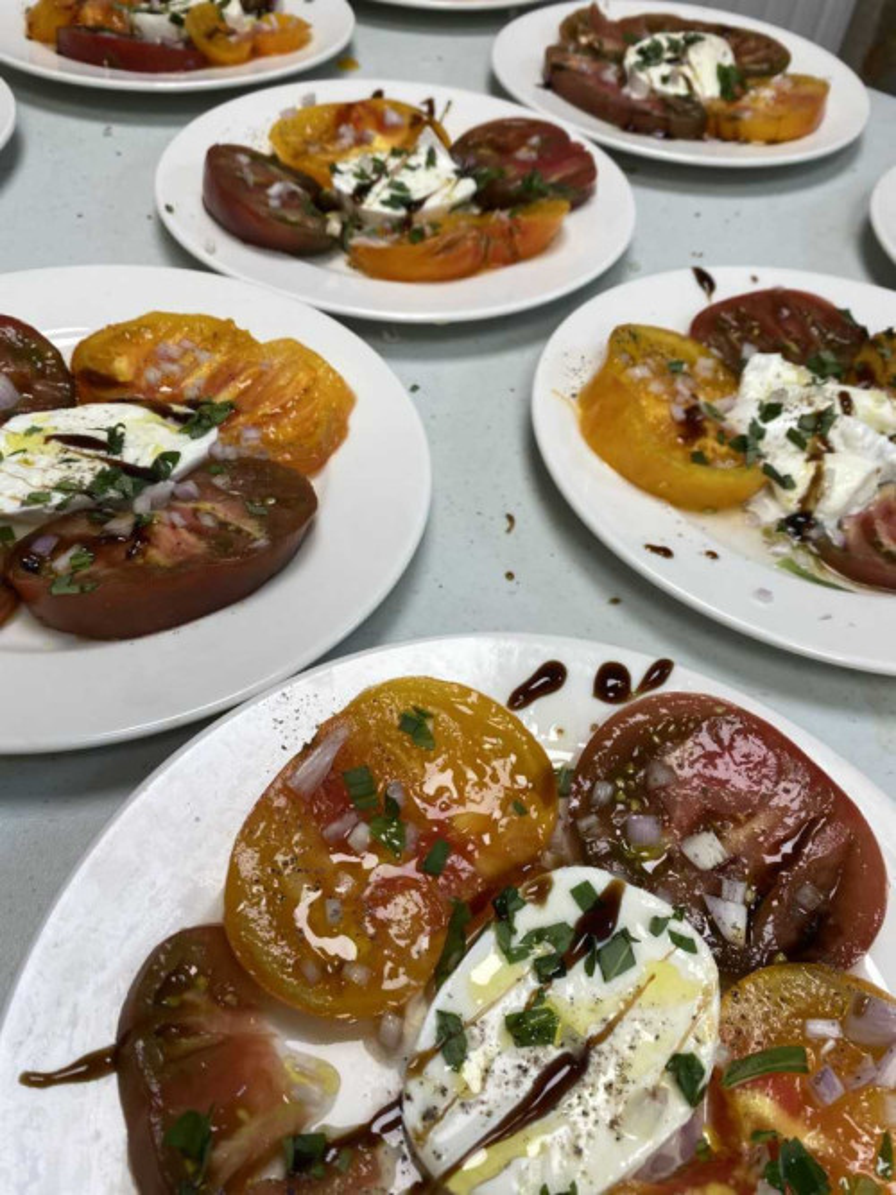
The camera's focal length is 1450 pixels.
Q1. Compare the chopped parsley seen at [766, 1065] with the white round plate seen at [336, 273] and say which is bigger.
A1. the white round plate

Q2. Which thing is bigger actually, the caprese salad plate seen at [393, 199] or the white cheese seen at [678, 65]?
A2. the caprese salad plate

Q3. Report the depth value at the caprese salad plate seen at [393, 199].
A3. 68.6 cm

